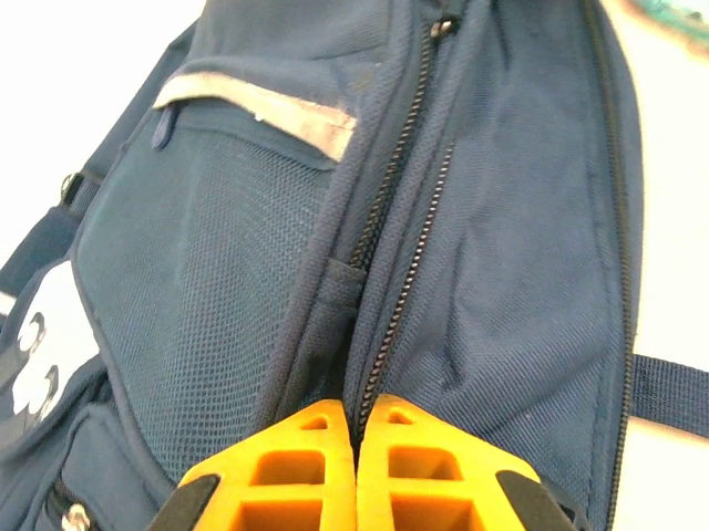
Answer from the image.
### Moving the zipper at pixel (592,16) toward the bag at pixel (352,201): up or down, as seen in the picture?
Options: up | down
down

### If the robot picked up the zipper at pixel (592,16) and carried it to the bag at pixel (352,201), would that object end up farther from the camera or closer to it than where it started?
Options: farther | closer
closer

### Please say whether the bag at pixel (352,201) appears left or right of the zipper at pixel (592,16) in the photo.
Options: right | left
left

